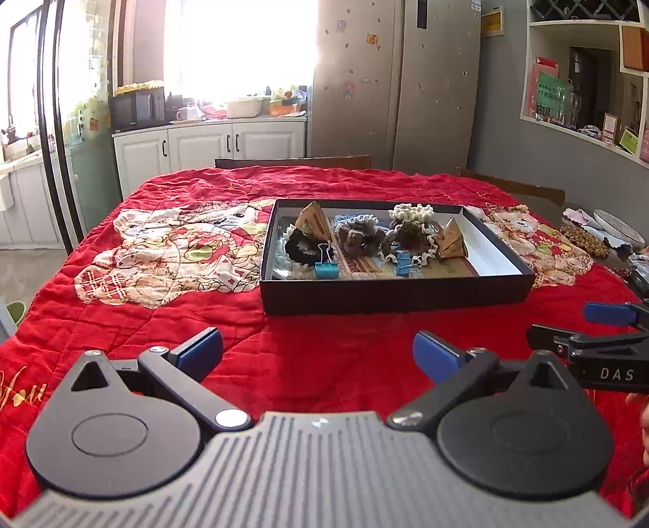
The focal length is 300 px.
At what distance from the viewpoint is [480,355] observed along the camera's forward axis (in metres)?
0.089

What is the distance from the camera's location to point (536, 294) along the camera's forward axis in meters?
0.329

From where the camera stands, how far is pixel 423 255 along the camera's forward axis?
367 millimetres

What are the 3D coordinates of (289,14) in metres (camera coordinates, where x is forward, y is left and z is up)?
(1.693, 0.237, 1.802)

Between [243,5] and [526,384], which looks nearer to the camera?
[526,384]

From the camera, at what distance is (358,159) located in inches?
33.35

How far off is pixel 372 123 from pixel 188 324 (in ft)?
4.722

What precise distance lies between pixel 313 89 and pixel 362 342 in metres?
1.392

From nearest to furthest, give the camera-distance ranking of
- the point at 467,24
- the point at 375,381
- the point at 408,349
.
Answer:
the point at 375,381
the point at 408,349
the point at 467,24

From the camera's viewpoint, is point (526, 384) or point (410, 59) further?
point (410, 59)

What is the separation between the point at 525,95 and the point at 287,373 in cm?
157.0

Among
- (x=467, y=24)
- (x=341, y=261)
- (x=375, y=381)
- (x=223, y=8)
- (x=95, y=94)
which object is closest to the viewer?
(x=375, y=381)

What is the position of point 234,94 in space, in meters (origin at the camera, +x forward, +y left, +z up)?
(1.871, 0.622, 1.166)

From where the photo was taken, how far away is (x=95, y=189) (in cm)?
168.3

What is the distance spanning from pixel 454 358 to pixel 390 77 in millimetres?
1565

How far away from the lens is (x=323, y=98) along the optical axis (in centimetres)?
135.1

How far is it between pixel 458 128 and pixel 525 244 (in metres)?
1.280

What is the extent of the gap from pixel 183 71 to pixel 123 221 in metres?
2.104

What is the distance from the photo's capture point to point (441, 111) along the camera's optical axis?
1.405 m

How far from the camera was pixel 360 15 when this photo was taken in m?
1.121

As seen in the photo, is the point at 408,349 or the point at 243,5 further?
the point at 243,5

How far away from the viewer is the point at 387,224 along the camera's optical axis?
466mm

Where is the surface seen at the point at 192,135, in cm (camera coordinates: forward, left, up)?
(170.0, 82.6, 78.4)
